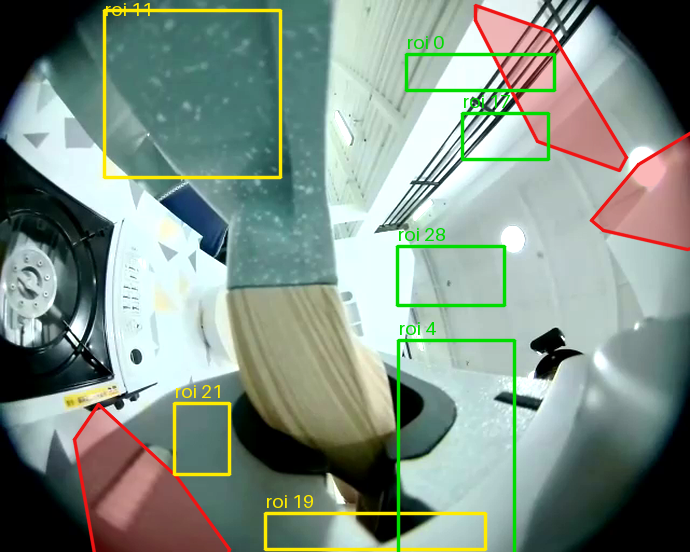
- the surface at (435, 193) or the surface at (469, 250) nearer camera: The surface at (435, 193).
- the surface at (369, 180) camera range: 2.90 m.
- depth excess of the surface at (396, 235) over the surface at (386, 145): 1.80 m.
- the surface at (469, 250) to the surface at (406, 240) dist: 2.25 m.
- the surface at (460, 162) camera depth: 1.94 m.
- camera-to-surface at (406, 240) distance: 3.91 m.
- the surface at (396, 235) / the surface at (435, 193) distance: 1.33 m.
